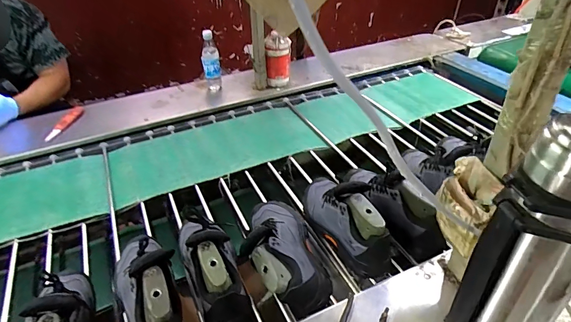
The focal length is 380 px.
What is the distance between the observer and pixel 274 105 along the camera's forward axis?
57.24 inches

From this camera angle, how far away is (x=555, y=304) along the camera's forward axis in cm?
48.1

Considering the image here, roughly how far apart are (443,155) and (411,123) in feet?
1.442

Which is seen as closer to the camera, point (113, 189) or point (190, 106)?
point (113, 189)

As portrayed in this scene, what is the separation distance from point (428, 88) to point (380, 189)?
0.922m

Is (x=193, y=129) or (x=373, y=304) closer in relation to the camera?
(x=373, y=304)

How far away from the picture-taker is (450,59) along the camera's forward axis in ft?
5.781

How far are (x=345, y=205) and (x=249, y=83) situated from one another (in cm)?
93.6

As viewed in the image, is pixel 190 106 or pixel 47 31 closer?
pixel 190 106

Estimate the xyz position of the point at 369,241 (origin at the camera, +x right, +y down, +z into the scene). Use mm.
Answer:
(163, 156, 728)

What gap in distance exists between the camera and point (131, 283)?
640 mm

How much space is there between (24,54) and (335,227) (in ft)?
4.705

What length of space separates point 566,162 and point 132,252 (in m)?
0.724

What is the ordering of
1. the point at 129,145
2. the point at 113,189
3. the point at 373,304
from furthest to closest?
the point at 129,145 > the point at 113,189 > the point at 373,304

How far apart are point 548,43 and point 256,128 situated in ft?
3.181

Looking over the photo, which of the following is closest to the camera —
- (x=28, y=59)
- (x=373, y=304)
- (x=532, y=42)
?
(x=532, y=42)

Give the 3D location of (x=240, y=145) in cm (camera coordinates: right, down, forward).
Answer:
(-15.0, -5.2, 123.6)

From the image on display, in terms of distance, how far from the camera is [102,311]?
110.8 cm

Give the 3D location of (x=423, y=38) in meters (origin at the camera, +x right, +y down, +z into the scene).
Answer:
(0.746, -0.656, 2.020)

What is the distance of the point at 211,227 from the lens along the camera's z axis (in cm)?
73.7

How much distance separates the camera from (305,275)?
2.302ft

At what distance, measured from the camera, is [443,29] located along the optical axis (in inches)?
77.88

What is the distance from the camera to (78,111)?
54.17 inches
